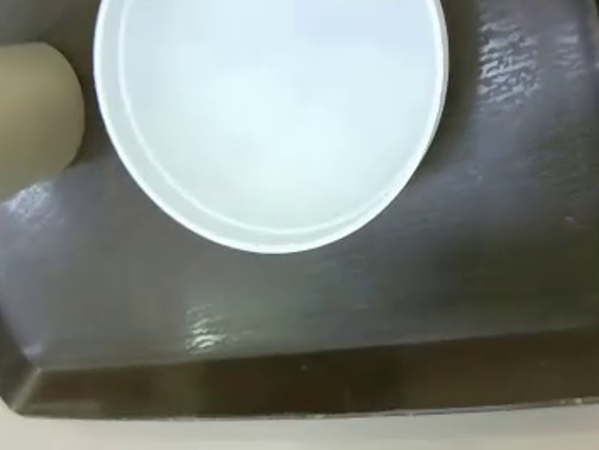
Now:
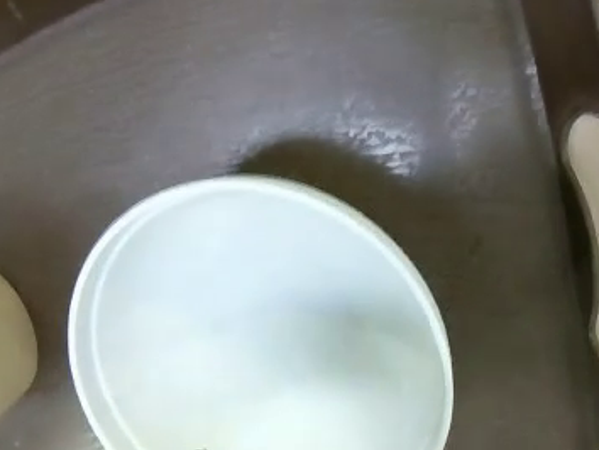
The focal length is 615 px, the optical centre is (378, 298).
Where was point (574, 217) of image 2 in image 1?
out of view
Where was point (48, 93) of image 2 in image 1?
out of view
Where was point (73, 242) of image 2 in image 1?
hidden
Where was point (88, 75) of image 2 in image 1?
out of view
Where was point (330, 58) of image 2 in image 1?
out of view
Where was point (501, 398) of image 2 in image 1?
[526, 134]
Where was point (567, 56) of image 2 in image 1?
out of view
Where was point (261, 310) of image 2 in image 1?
[285, 38]
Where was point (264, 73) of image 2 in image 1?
out of view
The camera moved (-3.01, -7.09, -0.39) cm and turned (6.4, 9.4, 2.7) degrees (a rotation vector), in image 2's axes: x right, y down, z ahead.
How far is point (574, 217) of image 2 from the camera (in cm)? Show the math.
In image 1: out of view, so can't triangulate
Estimated depth ≈ 19.0 cm
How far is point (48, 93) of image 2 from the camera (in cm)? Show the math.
In image 1: out of view, so can't triangulate
Estimated depth ≈ 19.5 cm
